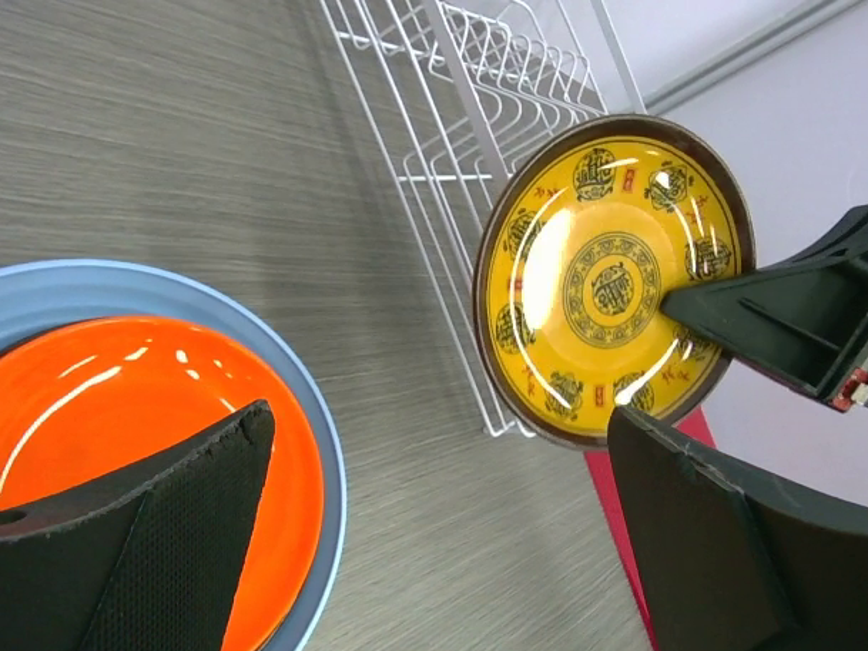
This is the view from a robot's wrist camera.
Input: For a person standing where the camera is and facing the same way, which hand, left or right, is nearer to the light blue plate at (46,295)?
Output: Left.
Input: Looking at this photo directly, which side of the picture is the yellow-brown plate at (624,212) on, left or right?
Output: Right.
